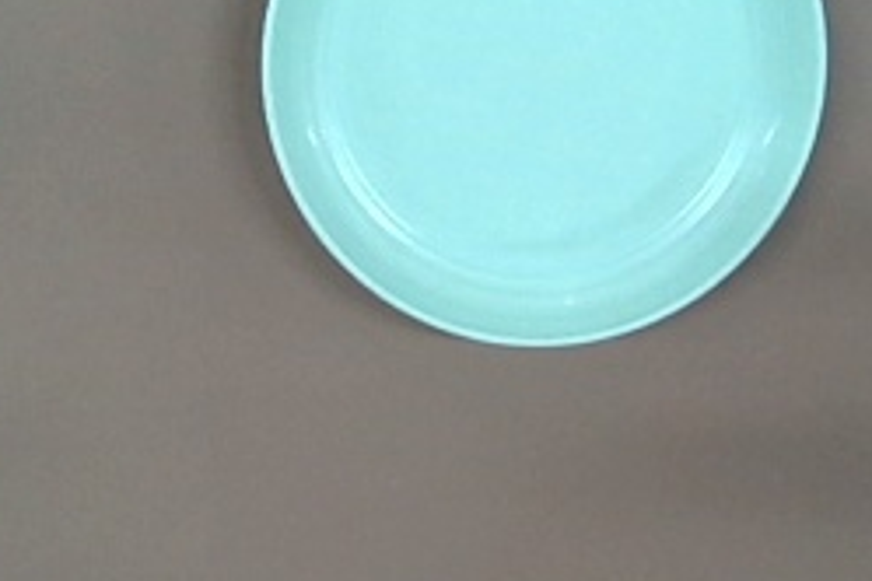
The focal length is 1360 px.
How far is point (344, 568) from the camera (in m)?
0.566
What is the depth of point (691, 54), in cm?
49.3
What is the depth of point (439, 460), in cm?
55.1
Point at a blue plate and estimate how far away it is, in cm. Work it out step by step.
Position in the image: (548, 12)
Edges: (264, 61), (824, 61)
Apparent size = 824 - 264 = 560 px
Physical size ≈ 19.7 cm
Distance from the camera = focal length * physical size / apparent size = 1360 * 19.7 / 560 = 47.8 cm
